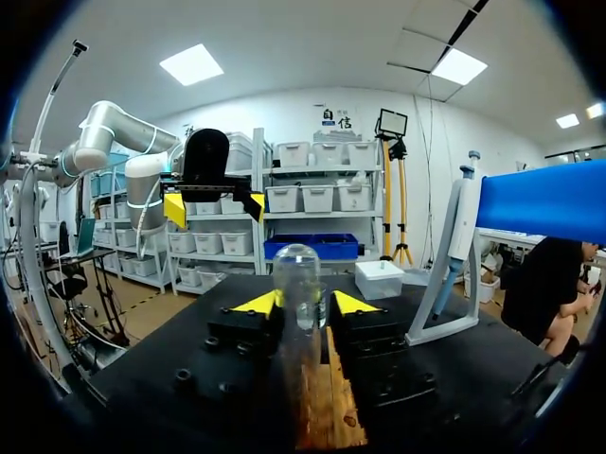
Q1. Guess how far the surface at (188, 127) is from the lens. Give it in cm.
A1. Around 239cm.

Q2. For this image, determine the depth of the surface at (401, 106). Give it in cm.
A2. Around 218cm.

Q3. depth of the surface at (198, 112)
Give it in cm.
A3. Around 238cm.

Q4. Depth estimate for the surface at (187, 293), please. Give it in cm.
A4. Around 203cm.

